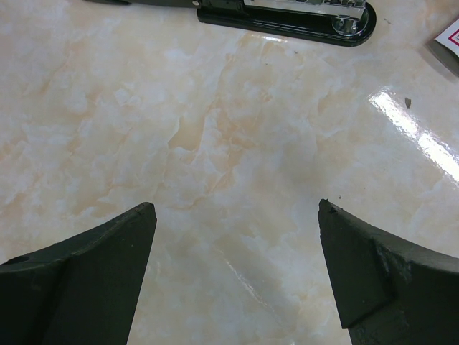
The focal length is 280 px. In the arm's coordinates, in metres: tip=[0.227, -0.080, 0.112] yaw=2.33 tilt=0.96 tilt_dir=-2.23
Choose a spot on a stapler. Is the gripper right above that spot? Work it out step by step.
Stapler: pixel (345, 23)
Spot straight below the gripper: (260, 202)
Error right in the picture ≈ 0.072 m
Error up in the picture ≈ 0.144 m
Picture right, in the arm's axes = (cos(yaw), sin(yaw)) = (cos(2.33), sin(2.33)) = (-0.688, 0.725)
Picture up, in the arm's axes = (-sin(yaw), cos(yaw)) = (-0.725, -0.688)
Move = error right × picture right + error up × picture up = 0.072 × (-0.688, 0.725) + 0.144 × (-0.725, -0.688) = (-0.154, -0.047) m
New position = tip + move = (0.227, -0.080) + (-0.154, -0.047) = (0.073, -0.127) m
Distance to move = √((-0.154)² + (-0.047)²) = 0.161 m
Lined up (within 0.02 m)? 0.161 ≥ 0.02, so no
